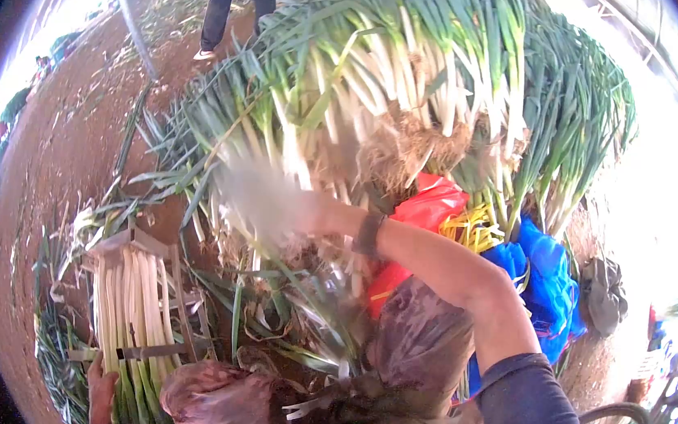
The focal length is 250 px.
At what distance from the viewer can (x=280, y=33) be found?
0.699 metres

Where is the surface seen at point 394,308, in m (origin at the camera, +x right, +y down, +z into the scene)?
(0.098, 0.172, 0.415)

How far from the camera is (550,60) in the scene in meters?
0.517

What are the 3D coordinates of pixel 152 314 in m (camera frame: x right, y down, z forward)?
(-0.487, 0.254, 0.472)

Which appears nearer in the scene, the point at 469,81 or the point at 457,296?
the point at 457,296

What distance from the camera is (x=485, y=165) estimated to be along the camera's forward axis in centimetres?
65.7

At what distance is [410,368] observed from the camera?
1.183 ft

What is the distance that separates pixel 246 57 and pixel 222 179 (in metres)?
0.455

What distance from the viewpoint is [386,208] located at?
0.710 m

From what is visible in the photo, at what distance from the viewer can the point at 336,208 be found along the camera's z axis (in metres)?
0.384

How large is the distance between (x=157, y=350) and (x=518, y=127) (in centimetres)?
115.6

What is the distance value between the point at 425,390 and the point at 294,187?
21.37 inches

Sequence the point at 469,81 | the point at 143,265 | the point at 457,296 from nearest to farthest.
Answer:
the point at 457,296, the point at 143,265, the point at 469,81

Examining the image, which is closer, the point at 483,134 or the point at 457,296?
the point at 457,296

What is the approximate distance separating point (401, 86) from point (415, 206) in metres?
0.344

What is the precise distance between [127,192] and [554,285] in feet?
5.991

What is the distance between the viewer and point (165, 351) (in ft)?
1.454

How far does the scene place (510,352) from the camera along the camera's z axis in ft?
0.596

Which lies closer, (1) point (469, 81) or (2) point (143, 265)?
(2) point (143, 265)

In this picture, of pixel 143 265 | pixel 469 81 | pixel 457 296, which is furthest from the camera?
pixel 469 81

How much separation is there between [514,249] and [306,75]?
2.873 feet

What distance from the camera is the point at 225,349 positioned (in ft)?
2.188

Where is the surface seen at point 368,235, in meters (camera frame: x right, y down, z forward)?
(0.041, 0.032, 0.349)
